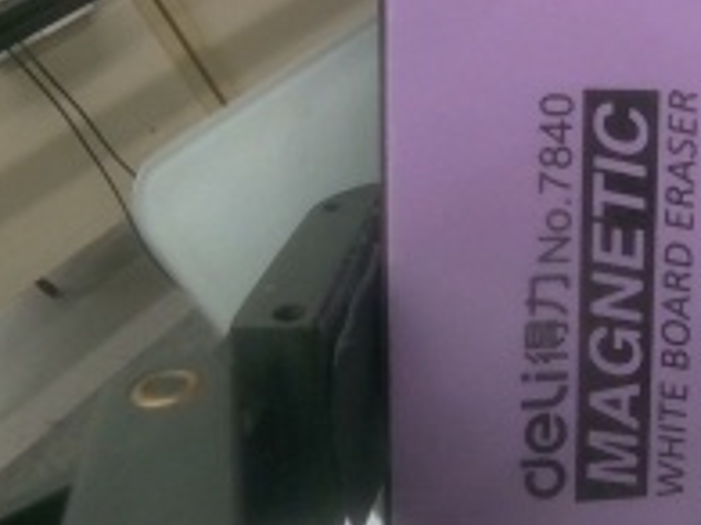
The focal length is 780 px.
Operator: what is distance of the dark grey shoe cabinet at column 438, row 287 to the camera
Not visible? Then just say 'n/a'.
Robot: n/a
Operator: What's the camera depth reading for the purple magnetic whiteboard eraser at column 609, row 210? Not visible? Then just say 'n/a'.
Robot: 7.5 cm
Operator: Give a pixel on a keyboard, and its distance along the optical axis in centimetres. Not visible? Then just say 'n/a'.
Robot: n/a
